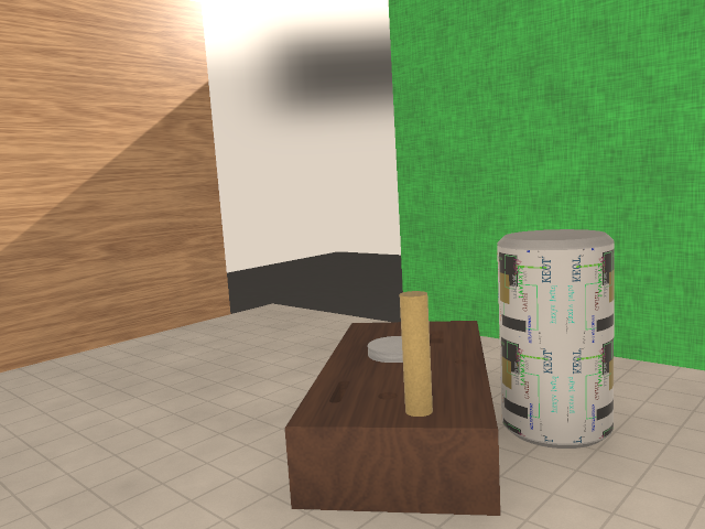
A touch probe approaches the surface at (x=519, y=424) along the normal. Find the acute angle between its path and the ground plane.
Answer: 0 degrees.
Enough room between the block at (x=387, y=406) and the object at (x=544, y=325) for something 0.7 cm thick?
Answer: Yep.
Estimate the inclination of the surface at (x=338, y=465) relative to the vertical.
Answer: 0 degrees.
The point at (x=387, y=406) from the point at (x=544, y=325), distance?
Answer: 10.1 cm.
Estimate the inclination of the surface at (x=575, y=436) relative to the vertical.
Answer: 0 degrees.
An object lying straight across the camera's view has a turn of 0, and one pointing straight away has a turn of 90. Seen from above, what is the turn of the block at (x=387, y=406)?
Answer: 81 degrees.
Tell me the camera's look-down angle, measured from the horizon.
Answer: 8 degrees.
